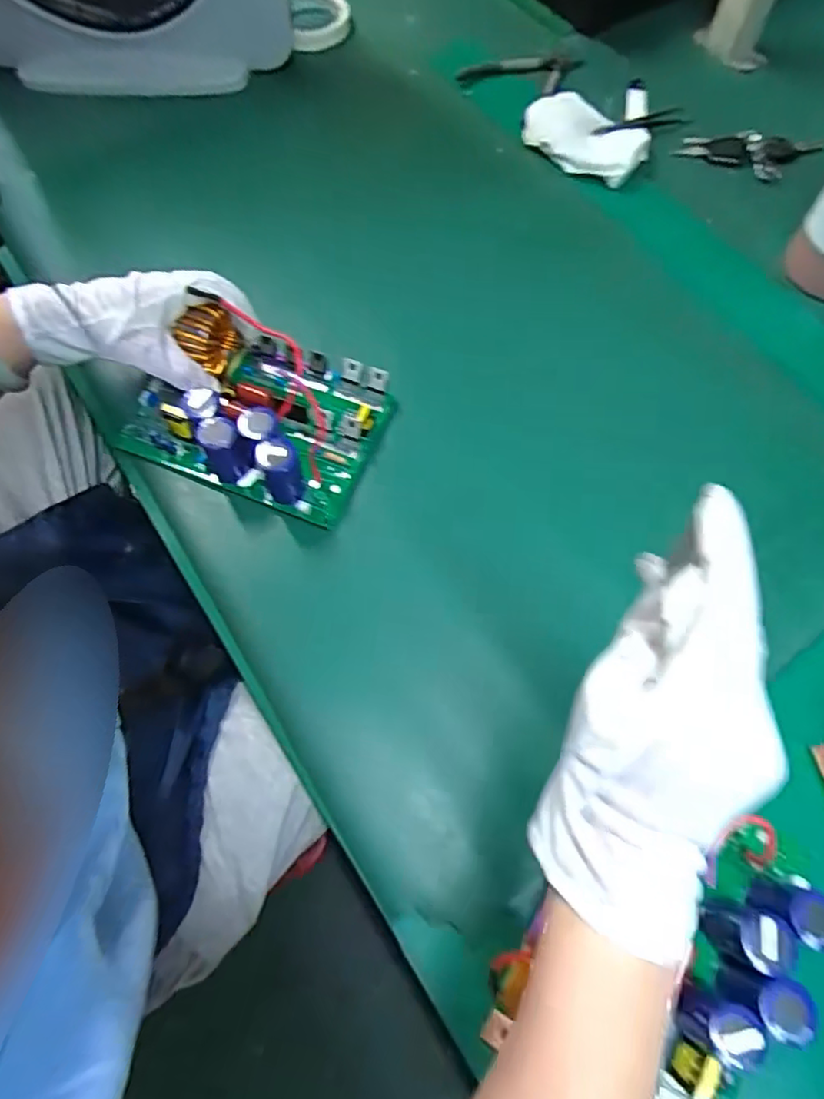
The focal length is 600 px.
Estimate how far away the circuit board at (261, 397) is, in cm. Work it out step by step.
Edges: (147, 379), (361, 476)
Physical size ~ 18.7 cm
Size in the image = sqrt((361 - 147)**2 + (476 - 379)**2) = 235 px
Depth = focal length * physical size / size in the image = 600 * 18.7 / 235 = 47.7 cm
